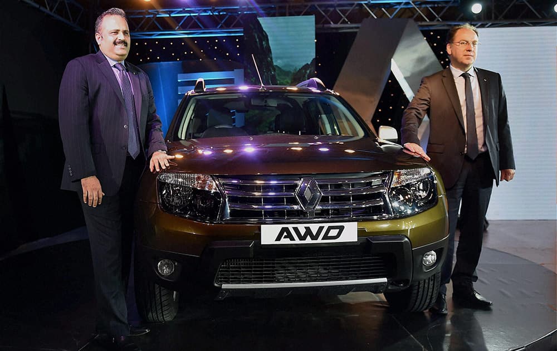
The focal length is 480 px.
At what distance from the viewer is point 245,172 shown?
1.99 meters

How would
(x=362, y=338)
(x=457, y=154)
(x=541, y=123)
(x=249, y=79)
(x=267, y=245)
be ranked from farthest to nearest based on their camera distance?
(x=249, y=79), (x=541, y=123), (x=457, y=154), (x=362, y=338), (x=267, y=245)

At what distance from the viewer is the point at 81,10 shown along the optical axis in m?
6.59

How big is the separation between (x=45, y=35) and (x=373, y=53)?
4.22 metres

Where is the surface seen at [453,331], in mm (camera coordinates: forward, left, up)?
(2408, -884, -789)

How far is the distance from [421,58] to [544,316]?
4598 millimetres

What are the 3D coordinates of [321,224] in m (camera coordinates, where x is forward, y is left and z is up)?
(1.98, -0.18, -0.20)

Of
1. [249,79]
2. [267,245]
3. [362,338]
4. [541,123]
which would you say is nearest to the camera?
[267,245]

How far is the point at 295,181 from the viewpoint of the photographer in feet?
6.55

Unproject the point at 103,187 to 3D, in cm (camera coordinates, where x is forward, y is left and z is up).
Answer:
(218, 80, -5)

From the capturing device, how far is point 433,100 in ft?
9.31

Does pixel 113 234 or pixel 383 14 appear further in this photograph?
pixel 383 14

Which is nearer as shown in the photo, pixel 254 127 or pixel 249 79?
pixel 254 127

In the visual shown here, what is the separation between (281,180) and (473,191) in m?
1.41

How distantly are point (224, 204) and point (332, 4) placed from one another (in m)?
6.01

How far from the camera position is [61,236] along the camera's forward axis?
566 centimetres

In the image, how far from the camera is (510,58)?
5.98 m

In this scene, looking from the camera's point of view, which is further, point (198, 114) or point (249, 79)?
point (249, 79)

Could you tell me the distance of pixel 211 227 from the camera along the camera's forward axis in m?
1.97

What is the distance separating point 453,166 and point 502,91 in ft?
1.88

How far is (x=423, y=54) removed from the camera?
21.6 ft

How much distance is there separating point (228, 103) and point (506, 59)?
14.3 feet

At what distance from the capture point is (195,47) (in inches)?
314
